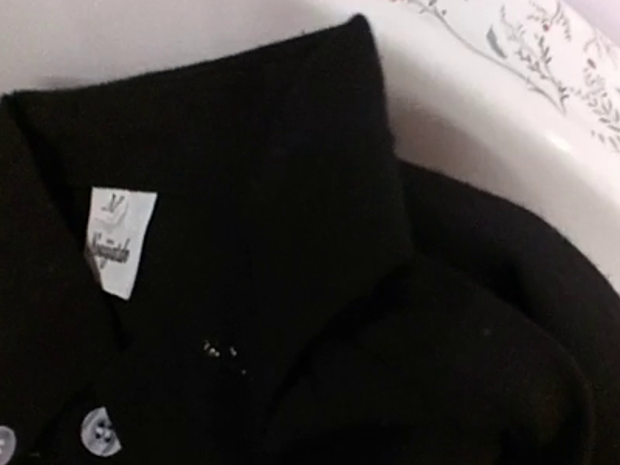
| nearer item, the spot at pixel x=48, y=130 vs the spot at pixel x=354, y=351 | the spot at pixel x=354, y=351 |
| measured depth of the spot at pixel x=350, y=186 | 9 cm |
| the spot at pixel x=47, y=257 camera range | 13 cm |
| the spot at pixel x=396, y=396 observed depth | 8 cm |
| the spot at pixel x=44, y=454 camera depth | 11 cm |
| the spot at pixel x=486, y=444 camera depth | 7 cm |
